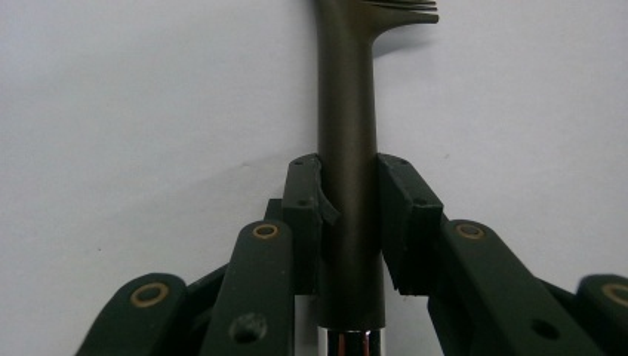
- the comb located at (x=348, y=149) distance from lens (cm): 8.7
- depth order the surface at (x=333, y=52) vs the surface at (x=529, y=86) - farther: surface at (x=529, y=86)
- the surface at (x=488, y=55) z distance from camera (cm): 13.2
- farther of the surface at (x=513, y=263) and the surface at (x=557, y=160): surface at (x=557, y=160)
